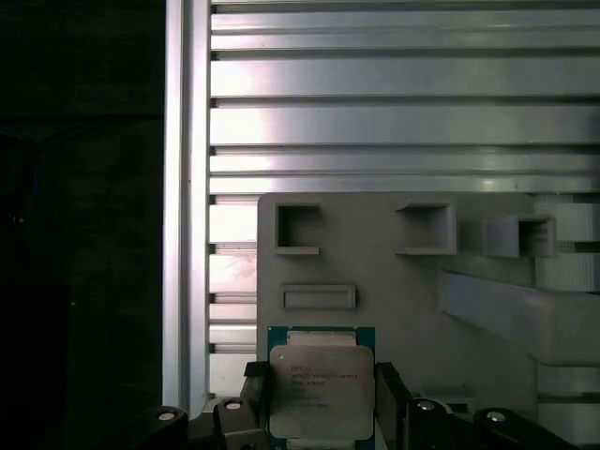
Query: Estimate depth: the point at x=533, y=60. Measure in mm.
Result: I'd estimate 301 millimetres.
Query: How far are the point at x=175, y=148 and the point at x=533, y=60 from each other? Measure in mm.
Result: About 302 millimetres apart.
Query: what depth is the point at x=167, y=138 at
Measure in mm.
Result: Depth: 304 millimetres.
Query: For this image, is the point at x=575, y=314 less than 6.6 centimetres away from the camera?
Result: No.
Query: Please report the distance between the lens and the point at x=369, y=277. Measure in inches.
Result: 11.5 inches from the camera.
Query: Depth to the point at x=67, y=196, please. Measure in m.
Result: Roughly 1.148 metres from the viewpoint.
